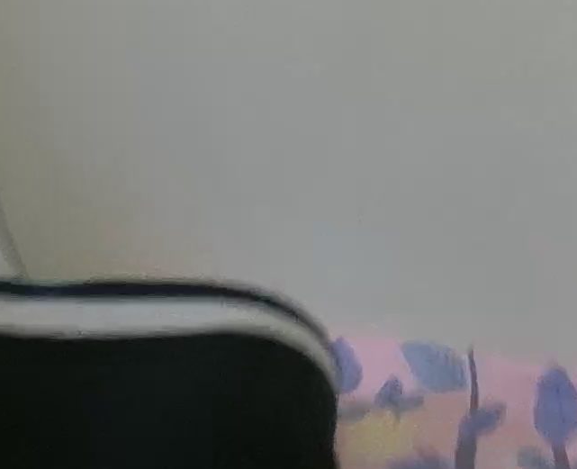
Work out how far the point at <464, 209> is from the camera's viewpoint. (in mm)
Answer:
Approximately 336 millimeters.
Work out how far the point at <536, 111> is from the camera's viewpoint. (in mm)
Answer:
Approximately 294 millimeters.
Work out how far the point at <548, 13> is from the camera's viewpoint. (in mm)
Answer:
Approximately 272 millimeters.
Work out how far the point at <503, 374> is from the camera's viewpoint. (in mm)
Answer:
Approximately 324 millimeters.
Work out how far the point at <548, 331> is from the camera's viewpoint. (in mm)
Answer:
Approximately 329 millimeters.
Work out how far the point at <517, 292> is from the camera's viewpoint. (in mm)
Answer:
Approximately 333 millimeters.
